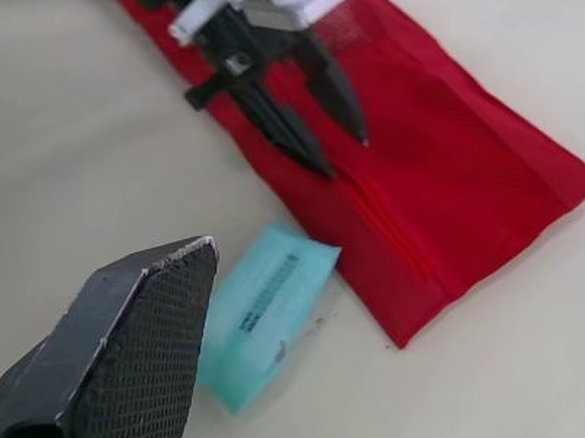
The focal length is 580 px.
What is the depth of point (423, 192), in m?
0.35
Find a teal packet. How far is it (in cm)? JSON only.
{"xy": [260, 308], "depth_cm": 29.0}
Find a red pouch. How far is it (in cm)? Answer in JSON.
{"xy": [457, 183], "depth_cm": 35.7}
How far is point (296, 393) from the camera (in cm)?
28.6
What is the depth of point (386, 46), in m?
0.42
